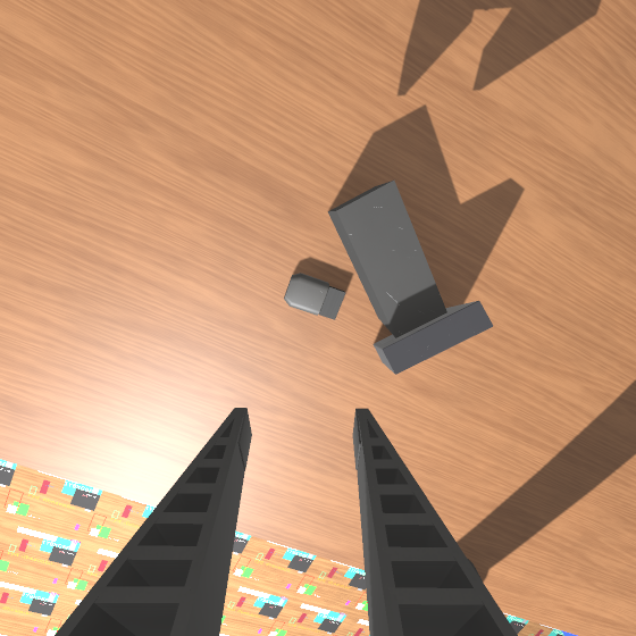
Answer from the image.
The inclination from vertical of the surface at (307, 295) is 90°.
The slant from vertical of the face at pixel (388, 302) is 90°.
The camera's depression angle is 72°.
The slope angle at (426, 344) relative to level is 21°.
